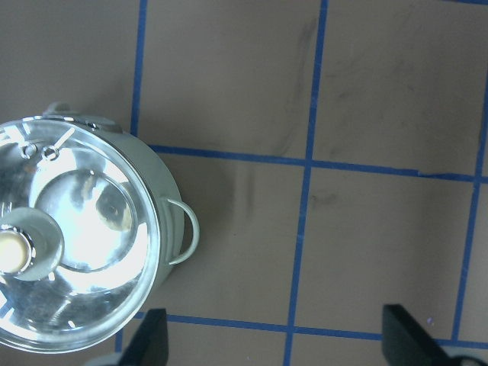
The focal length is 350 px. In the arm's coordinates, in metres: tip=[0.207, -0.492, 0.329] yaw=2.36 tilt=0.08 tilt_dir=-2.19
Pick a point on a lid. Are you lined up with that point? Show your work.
Lid: at (78, 215)
Spot straight below the gripper: (258, 220)
Error right in the image ≈ -0.218 m
Error up in the image ≈ 0.017 m
Image right, in the arm's axes = (cos(yaw), sin(yaw)) = (cos(2.36), sin(2.36)) = (-0.710, 0.704)
Image up, in the arm's axes = (-sin(yaw), cos(yaw)) = (-0.704, -0.710)
Move = error right × image right + error up × image up = -0.218 × (-0.710, 0.704) + 0.017 × (-0.704, -0.710) = (0.143, -0.166) m
Goal = tip + move = (0.207, -0.492) + (0.143, -0.166) = (0.350, -0.658) m
Length of the move = √(0.143² + (-0.166)²) = 0.219 m
Lined up (within 0.02 m)? 0.219 ≥ 0.02, so no
